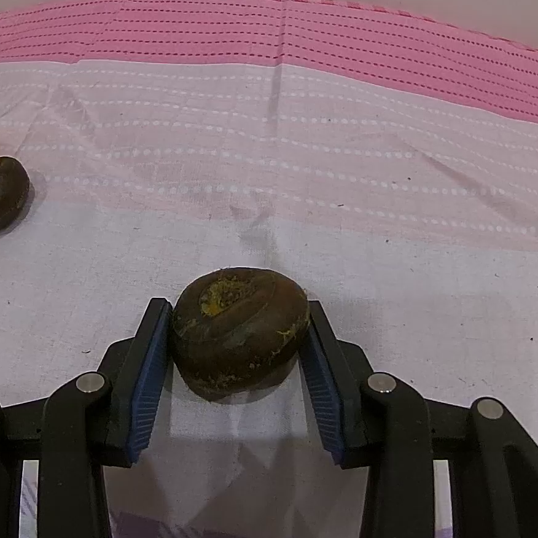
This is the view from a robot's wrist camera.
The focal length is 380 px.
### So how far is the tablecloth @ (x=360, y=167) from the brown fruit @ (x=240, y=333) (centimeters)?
11.1

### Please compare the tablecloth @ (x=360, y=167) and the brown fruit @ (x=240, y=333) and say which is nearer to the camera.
brown fruit

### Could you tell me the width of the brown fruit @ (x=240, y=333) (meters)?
0.036

